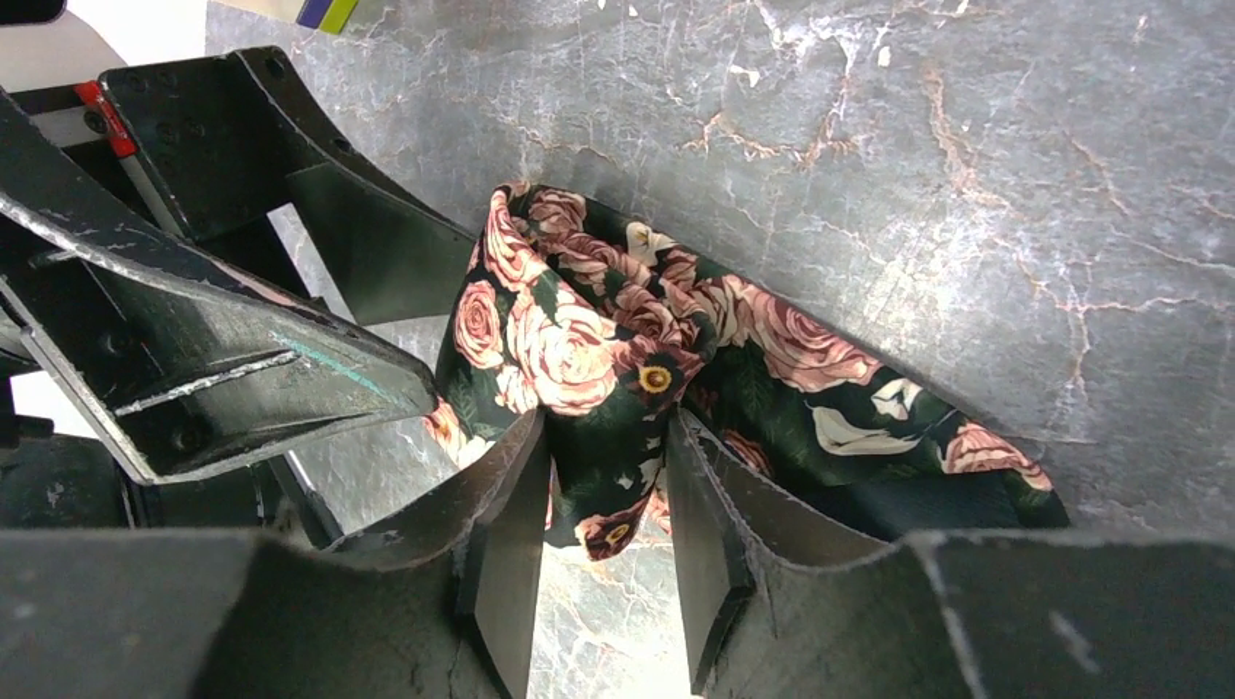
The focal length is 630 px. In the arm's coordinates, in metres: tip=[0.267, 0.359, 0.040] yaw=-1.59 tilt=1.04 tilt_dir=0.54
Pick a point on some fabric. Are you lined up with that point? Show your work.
Fabric: pixel (606, 331)
Spot straight below the gripper: (607, 422)
Gap right in the image: about 0.011 m
Gap up in the image: about 0.022 m
Image right, in the arm's axes = (cos(yaw), sin(yaw)) = (cos(-1.59), sin(-1.59)) = (-0.019, -1.000)
Image up, in the arm's axes = (-sin(yaw), cos(yaw)) = (1.000, -0.019)
Move = gap right * image right + gap up * image up = 0.011 * (-0.019, -1.000) + 0.022 * (1.000, -0.019) = (0.022, -0.011) m
New position = tip + move = (0.267, 0.359) + (0.022, -0.011) = (0.289, 0.348) m
Distance to move = sqrt(0.022^2 + (-0.011)^2) = 0.025 m
Lined up (within 0.02 m)? 0.025 >= 0.02, so no
